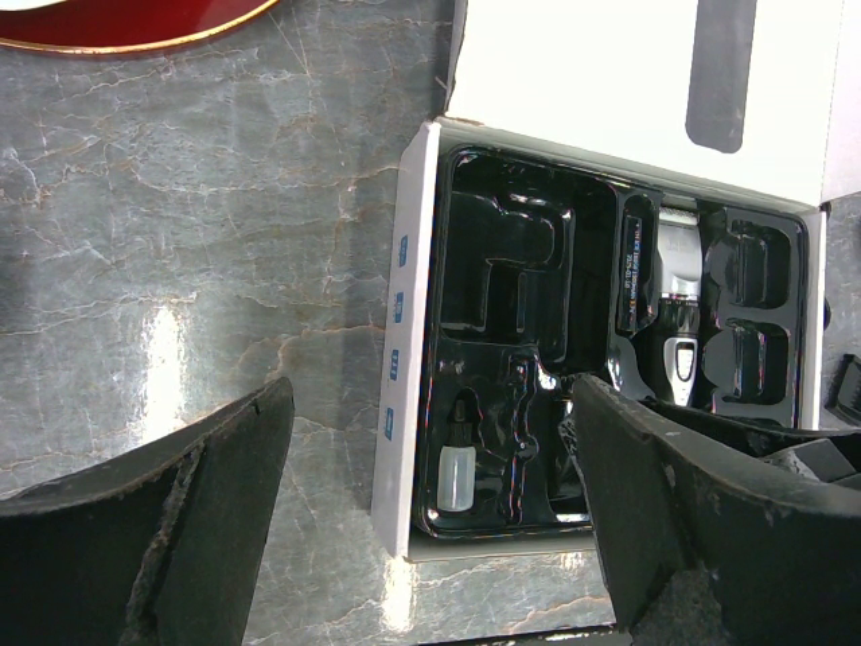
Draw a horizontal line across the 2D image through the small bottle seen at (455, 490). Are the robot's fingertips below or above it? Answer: Above.
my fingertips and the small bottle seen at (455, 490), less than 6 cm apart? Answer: No.
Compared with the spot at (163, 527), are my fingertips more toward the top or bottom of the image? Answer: Top.
